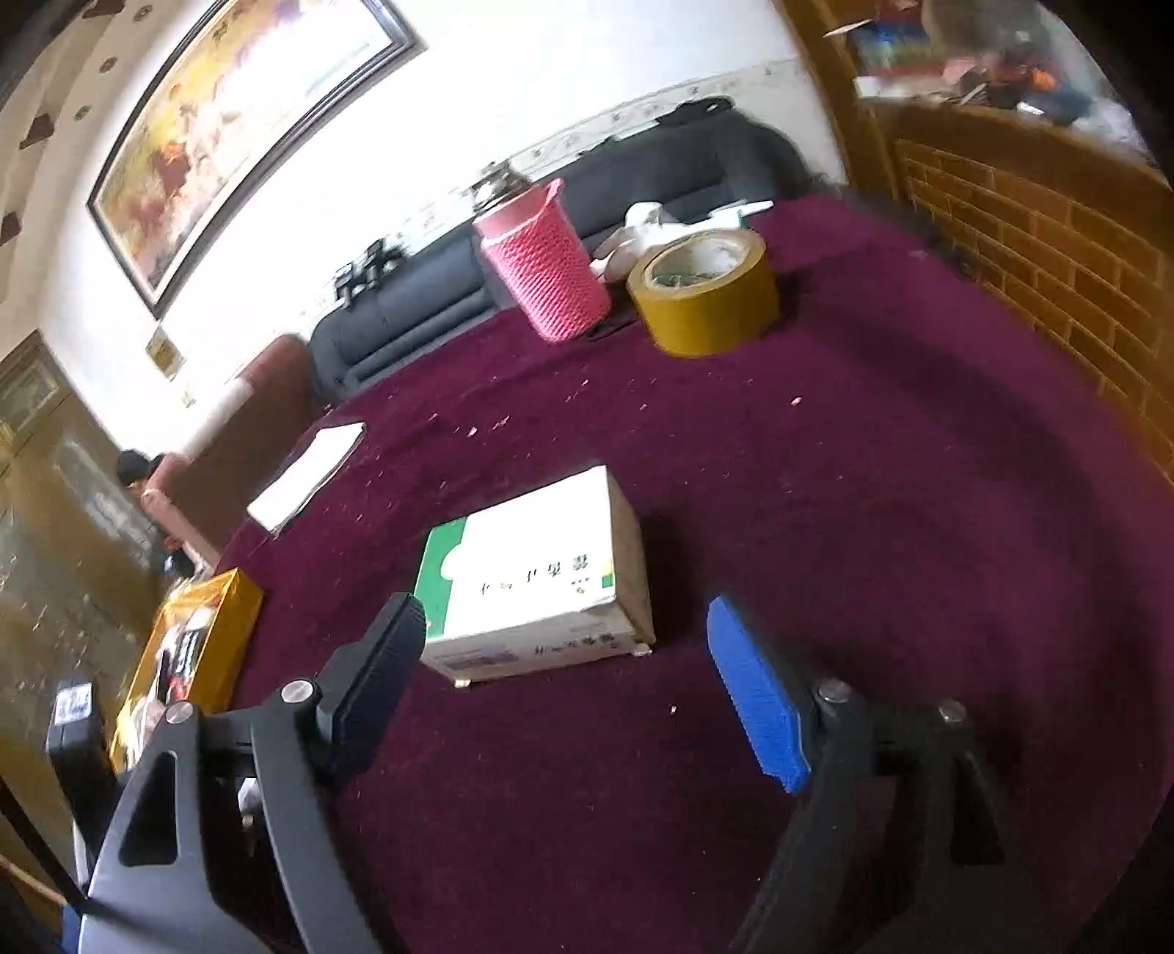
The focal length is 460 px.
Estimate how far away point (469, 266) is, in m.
1.282
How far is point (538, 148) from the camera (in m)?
1.216
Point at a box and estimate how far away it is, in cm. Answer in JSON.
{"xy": [540, 580], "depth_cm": 17.7}
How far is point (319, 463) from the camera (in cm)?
54.7
